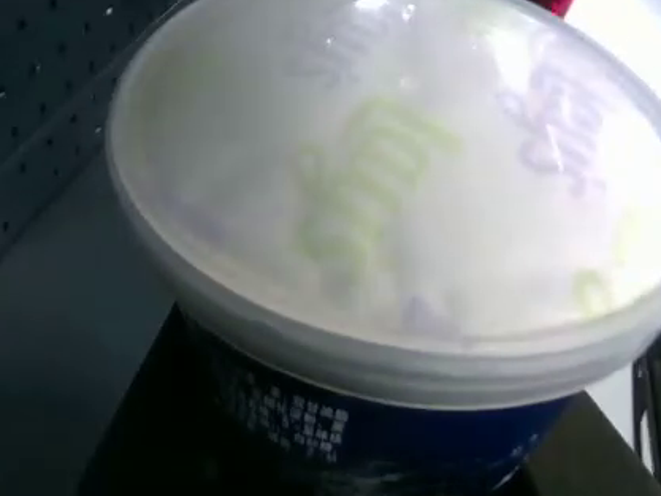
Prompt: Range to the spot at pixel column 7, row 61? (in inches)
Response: Approx. 9.9 in

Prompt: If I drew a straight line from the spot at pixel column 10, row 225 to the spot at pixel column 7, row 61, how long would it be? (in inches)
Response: Approx. 3.6 in

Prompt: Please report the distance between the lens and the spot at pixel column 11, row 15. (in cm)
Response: Approx. 24.6 cm

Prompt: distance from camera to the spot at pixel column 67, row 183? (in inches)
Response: Approx. 13.1 in

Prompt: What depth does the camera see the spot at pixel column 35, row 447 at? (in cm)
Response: Approx. 22.3 cm

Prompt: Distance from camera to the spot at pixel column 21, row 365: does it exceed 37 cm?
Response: No

